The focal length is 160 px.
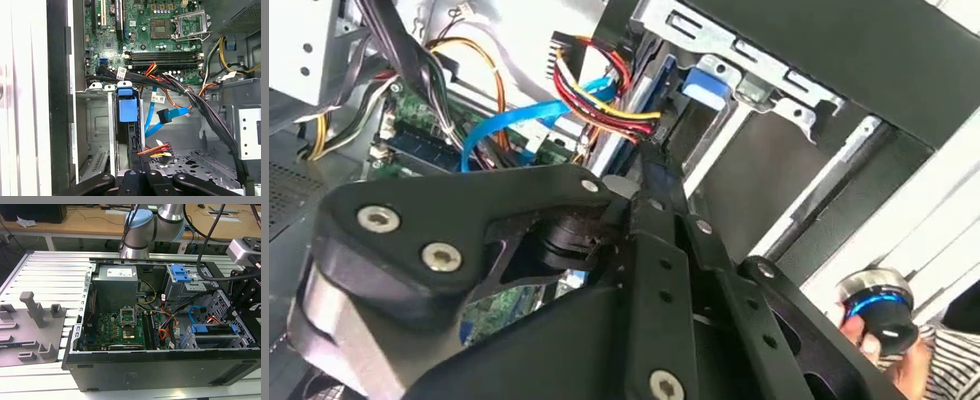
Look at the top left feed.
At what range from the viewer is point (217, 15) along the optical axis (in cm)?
29.5

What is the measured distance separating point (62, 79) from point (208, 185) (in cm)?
16.0

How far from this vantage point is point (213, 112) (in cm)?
25.1

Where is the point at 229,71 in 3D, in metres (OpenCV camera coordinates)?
(0.194, -0.055, 0.312)

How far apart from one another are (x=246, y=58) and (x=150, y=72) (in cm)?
24.3

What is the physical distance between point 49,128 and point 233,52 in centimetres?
38.9

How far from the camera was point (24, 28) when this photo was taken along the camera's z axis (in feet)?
1.137

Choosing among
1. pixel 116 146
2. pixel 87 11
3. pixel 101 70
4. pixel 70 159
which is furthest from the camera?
pixel 87 11

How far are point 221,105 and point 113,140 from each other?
20.2cm

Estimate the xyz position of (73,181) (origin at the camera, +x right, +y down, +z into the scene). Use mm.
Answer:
(-61, 90, 177)

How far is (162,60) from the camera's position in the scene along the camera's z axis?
333 millimetres

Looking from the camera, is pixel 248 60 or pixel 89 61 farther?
pixel 248 60

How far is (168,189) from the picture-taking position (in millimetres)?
90

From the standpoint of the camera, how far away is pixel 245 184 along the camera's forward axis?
0.203 m

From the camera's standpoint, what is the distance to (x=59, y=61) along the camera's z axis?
0.569 ft

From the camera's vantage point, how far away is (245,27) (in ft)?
0.963

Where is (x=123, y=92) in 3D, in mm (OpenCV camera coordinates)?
(-7, -8, 187)

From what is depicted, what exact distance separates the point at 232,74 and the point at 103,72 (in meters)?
0.209

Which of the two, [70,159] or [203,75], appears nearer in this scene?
[70,159]

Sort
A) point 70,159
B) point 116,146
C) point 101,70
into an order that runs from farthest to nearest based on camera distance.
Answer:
point 101,70, point 116,146, point 70,159

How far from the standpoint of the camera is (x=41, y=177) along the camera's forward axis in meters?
0.340

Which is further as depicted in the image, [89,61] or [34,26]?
[34,26]

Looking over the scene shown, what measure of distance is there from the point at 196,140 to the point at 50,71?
0.314 m
